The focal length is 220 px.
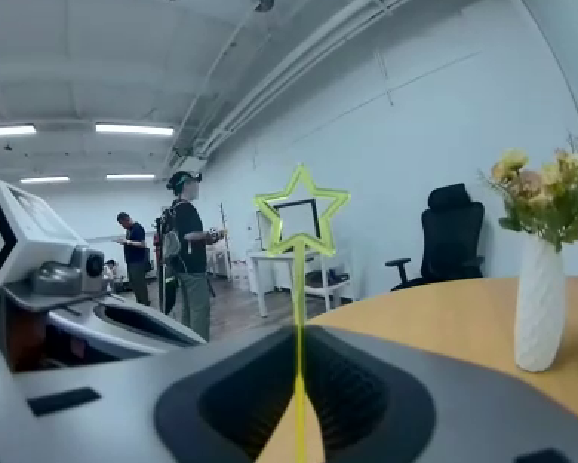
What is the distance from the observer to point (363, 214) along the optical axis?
2314mm

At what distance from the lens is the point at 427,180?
173.4cm

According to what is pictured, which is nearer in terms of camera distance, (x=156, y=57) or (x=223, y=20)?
(x=223, y=20)

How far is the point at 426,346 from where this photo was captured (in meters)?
0.371

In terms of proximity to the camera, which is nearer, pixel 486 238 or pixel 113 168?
pixel 486 238

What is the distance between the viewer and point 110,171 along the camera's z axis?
4.957 metres

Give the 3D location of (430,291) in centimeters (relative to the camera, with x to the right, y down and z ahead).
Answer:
(44.8, 19.8, 63.3)

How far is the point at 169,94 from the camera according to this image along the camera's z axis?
337.0 centimetres

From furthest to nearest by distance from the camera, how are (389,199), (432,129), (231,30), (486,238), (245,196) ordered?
1. (245,196)
2. (231,30)
3. (389,199)
4. (432,129)
5. (486,238)

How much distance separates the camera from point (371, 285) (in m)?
2.347

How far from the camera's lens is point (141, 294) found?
3397mm

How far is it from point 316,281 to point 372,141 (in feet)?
4.944

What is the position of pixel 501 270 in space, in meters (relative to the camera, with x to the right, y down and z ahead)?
(1.624, 0.333, 1.314)

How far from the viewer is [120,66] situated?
2428mm

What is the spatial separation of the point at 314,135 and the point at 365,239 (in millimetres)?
1443

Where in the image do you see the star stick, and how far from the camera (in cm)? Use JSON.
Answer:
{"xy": [300, 209], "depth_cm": 221.8}

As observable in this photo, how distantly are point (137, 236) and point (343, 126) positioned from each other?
3575 millimetres

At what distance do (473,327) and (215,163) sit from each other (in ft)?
17.961
